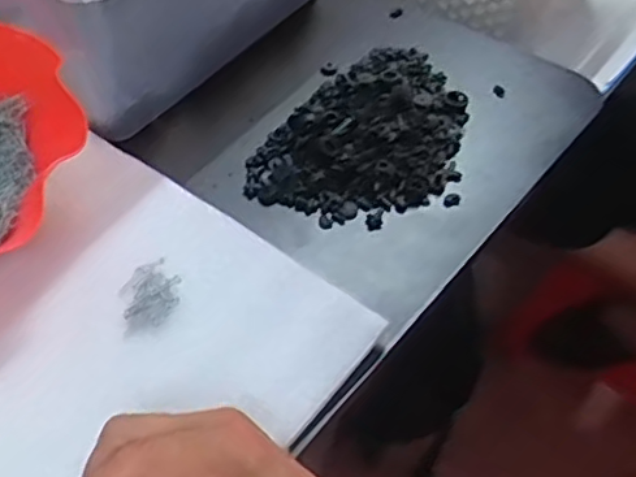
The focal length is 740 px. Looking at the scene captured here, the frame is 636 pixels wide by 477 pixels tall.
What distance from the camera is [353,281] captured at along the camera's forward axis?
44.3 centimetres

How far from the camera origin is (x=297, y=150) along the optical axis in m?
0.499

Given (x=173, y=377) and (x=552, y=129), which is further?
(x=552, y=129)

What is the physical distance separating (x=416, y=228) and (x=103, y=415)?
22.6 cm

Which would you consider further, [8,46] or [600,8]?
[600,8]

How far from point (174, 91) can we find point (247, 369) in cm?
21.6

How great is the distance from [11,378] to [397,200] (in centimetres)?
26.0

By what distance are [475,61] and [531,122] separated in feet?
0.228

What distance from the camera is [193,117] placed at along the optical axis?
21.88 inches

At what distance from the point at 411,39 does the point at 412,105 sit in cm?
11.1

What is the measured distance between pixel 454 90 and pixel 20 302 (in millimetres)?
330

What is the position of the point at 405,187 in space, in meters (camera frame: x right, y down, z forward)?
(0.052, -0.032, 0.491)

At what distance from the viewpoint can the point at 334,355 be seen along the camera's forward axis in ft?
1.337

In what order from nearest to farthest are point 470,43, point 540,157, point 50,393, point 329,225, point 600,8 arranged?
1. point 50,393
2. point 329,225
3. point 540,157
4. point 470,43
5. point 600,8

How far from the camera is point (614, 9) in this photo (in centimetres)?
81.1

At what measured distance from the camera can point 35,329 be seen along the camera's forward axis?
401mm

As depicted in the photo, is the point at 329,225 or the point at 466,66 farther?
the point at 466,66

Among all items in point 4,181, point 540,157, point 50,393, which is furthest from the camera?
point 540,157

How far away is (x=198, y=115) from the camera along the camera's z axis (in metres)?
0.560

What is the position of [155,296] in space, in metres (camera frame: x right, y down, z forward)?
(-0.092, 0.033, 0.410)

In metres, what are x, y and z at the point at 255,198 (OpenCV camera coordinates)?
(-0.042, -0.026, 0.485)

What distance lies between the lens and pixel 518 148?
0.543 meters

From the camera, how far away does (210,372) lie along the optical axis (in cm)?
39.1
